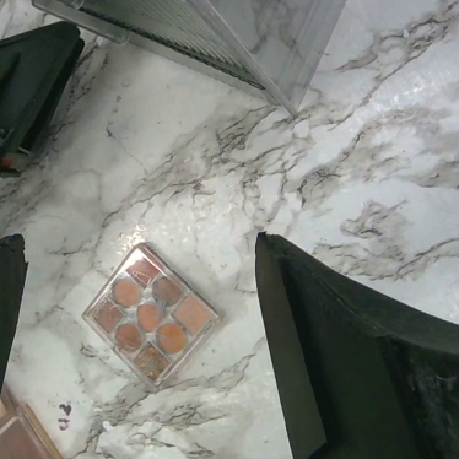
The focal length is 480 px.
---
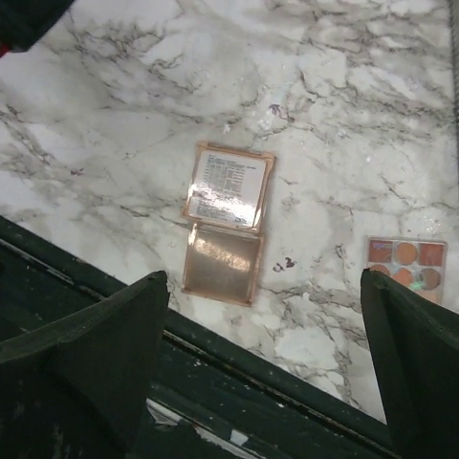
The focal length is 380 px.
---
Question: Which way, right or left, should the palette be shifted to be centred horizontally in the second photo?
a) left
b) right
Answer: a)

